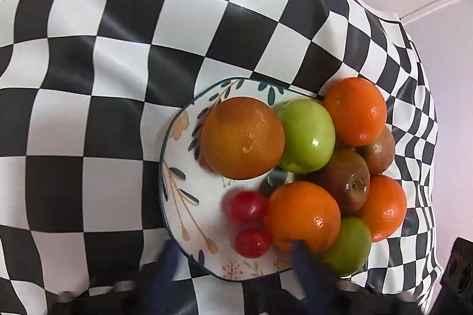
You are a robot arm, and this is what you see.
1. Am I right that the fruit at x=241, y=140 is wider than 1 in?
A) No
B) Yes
B) Yes
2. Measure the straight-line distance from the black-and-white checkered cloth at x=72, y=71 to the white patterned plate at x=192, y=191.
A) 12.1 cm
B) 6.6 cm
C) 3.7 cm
A) 12.1 cm
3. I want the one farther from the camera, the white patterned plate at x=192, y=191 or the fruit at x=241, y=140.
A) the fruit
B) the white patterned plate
B) the white patterned plate
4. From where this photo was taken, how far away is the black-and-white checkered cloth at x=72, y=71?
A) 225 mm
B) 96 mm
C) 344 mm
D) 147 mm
B) 96 mm
